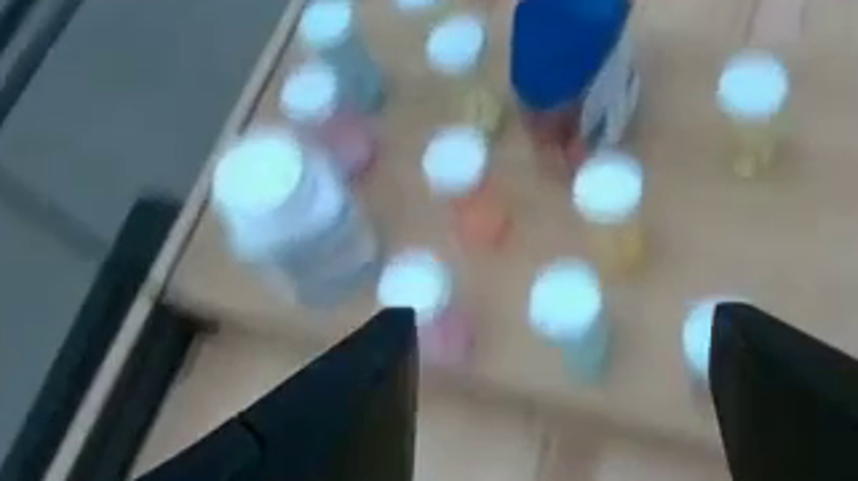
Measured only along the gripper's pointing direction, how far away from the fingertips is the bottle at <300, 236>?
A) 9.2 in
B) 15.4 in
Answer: A
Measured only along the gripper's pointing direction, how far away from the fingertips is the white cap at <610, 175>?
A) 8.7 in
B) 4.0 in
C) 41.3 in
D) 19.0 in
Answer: A
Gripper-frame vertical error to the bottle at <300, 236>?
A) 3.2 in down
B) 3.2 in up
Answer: A
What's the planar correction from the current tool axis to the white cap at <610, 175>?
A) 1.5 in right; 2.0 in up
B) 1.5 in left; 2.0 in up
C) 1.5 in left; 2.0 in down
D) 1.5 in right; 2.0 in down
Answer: D
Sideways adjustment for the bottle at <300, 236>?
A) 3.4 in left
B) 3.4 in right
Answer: A
